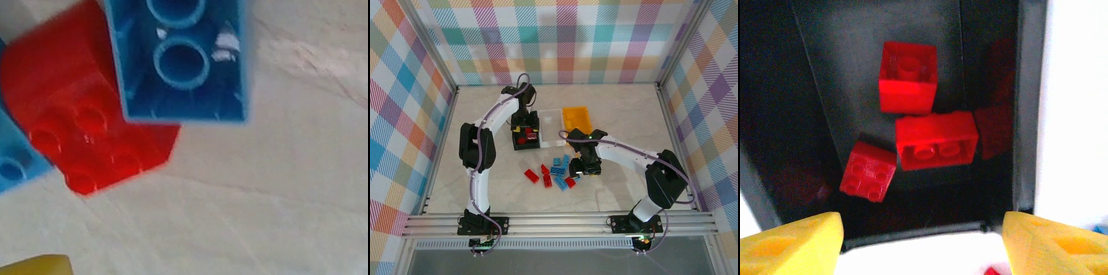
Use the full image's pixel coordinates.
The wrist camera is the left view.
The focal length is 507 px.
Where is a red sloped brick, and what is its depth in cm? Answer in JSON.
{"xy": [88, 113], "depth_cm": 13.1}
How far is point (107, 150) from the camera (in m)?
0.138
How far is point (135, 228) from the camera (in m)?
0.180
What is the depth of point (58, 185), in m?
0.174
